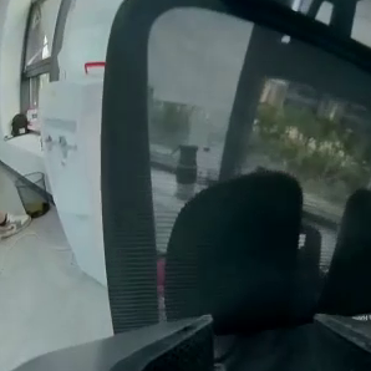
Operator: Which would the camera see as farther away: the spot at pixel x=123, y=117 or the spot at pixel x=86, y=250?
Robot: the spot at pixel x=86, y=250
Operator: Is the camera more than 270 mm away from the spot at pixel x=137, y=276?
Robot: no
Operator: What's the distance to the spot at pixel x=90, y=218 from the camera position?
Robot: 747 mm
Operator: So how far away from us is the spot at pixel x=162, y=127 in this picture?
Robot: 137 mm
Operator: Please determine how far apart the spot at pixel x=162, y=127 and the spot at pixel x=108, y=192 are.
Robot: 59 mm
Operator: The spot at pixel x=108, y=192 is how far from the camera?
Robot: 143 mm
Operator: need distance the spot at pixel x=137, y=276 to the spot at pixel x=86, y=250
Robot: 850 mm
